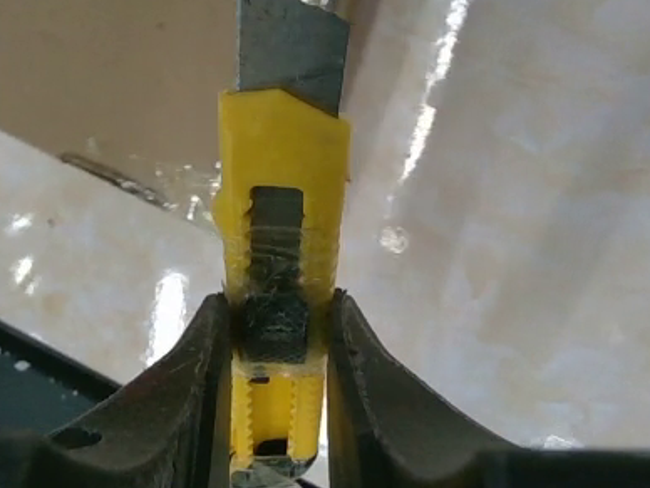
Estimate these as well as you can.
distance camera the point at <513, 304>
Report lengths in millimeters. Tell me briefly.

249 millimetres or so.

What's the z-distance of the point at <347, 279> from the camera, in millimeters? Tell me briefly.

Approximately 271 millimetres.

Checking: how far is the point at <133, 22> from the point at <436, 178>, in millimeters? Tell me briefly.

~120 millimetres

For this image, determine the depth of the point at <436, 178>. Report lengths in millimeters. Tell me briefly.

Approximately 240 millimetres.

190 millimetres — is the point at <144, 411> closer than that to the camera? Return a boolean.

True

